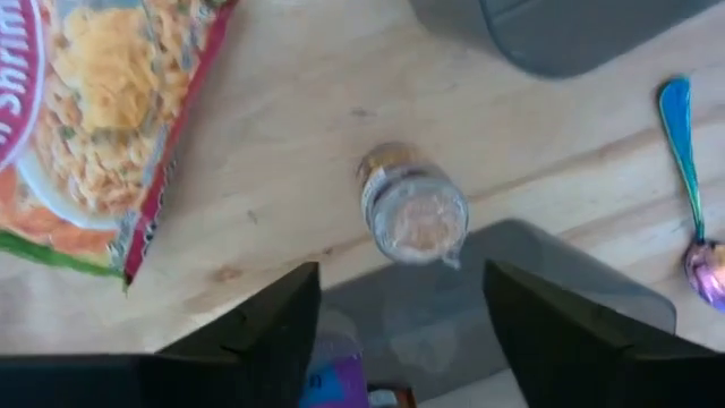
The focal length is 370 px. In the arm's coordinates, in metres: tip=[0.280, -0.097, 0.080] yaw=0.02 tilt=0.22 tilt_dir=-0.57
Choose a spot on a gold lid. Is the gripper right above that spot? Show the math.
Gold lid: at (414, 210)
Spot straight below the gripper: (376, 220)
Gap right in the picture: about 0.013 m
Gap up in the picture: about 0.006 m
Picture right, in the arm's axes = (cos(yaw), sin(yaw)) = (cos(0.02), sin(0.02)) = (1.000, 0.020)
Picture up, in the arm's axes = (-sin(yaw), cos(yaw)) = (-0.020, 1.000)
Move = gap right * picture right + gap up * picture up = 0.013 * (1.000, 0.020) + 0.006 * (-0.020, 1.000) = (0.013, 0.006) m
Target = tip + move = (0.280, -0.097) + (0.013, 0.006) = (0.293, -0.091) m
Length of the move = sqrt(0.013^2 + 0.006^2) = 0.014 m
Lined up (within 0.02 m)? 0.014 < 0.02, so yes
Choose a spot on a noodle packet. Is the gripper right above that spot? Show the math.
Noodle packet: at (92, 125)
Spot straight below the gripper: (376, 220)
Gap right in the picture: about -0.091 m
Gap up in the picture: about 0.038 m
Picture right, in the arm's axes = (cos(yaw), sin(yaw)) = (cos(0.02), sin(0.02)) = (1.000, 0.020)
Picture up, in the arm's axes = (-sin(yaw), cos(yaw)) = (-0.020, 1.000)
Move = gap right * picture right + gap up * picture up = -0.091 * (1.000, 0.020) + 0.038 * (-0.020, 1.000) = (-0.092, 0.036) m
Target = tip + move = (0.280, -0.097) + (-0.092, 0.036) = (0.188, -0.061) m
Length of the move = sqrt((-0.092)^2 + 0.036^2) = 0.099 m
Lined up (within 0.02 m)? 0.099 >= 0.02, so no
